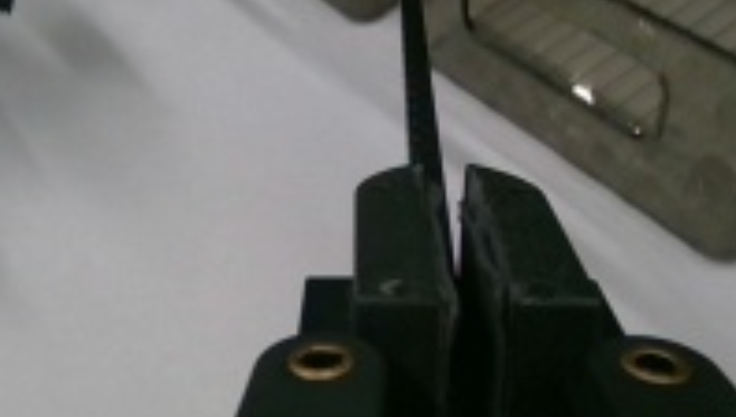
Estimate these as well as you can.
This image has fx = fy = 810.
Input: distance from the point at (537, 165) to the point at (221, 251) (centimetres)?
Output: approximately 11.5 centimetres
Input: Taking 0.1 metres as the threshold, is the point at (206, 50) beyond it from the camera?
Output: yes
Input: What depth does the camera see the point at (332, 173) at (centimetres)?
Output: approximately 29.6 centimetres
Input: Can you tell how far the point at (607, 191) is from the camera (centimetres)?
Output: approximately 27.7 centimetres
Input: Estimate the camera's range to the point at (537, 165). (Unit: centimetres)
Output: approximately 28.8 centimetres
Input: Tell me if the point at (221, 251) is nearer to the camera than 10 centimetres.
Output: no
